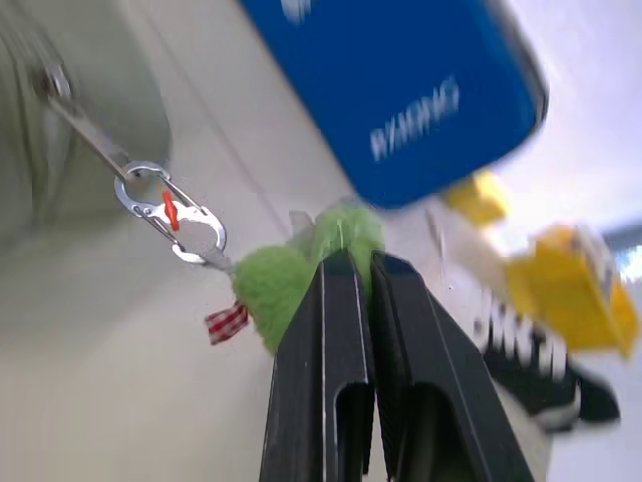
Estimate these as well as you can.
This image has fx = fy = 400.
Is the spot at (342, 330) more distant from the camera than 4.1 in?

Nope.

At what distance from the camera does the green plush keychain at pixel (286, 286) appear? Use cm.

10.4

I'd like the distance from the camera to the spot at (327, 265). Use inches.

3.3

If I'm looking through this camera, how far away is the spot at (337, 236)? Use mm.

101

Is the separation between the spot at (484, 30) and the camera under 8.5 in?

Nope.

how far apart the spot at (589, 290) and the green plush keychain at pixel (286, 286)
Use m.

0.556

